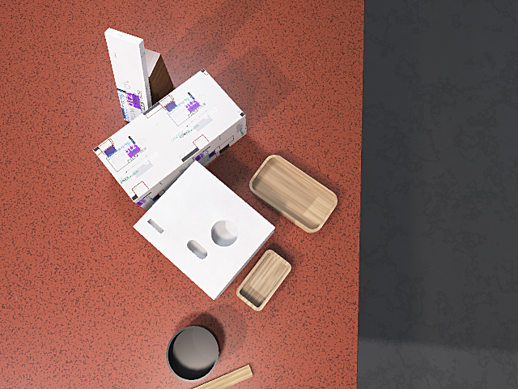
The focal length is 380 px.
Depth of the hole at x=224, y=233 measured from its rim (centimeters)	2 cm
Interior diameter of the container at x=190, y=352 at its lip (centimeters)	8 cm
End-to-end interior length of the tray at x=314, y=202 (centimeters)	15 cm
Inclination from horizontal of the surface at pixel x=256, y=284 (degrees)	0 deg
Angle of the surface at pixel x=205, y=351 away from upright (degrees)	90 deg
